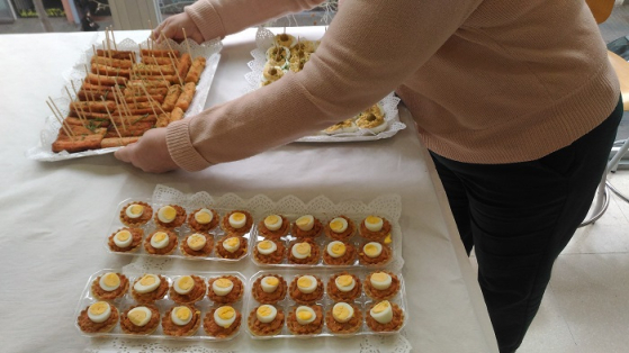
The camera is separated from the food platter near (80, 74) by 1.35 metres.
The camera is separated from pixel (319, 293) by 0.97 metres.
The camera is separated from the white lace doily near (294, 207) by 1.08 metres.
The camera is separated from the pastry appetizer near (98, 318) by 0.93 metres.
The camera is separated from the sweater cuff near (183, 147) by 1.07 metres.
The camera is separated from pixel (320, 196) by 1.09 metres.
